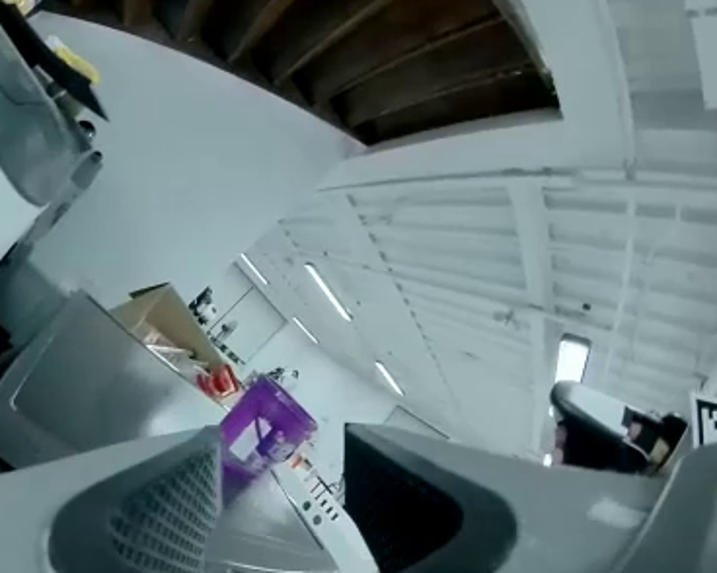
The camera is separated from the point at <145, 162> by 1.15 m.
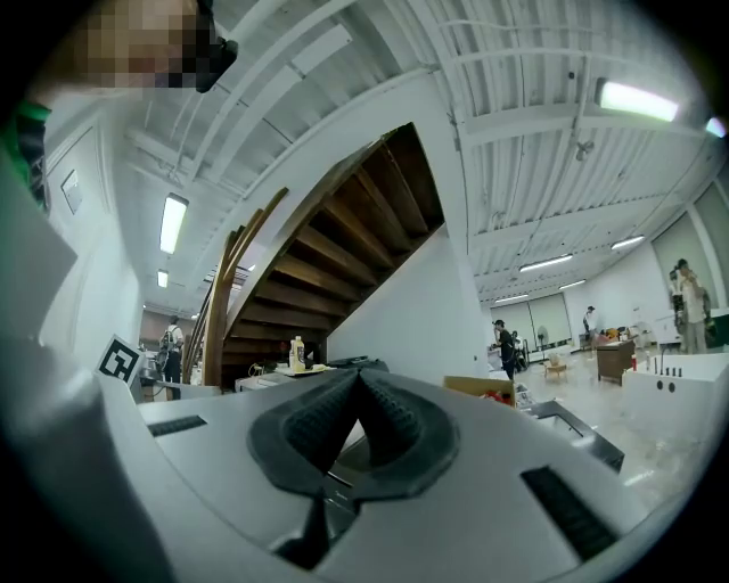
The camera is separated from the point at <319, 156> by 0.95 m.
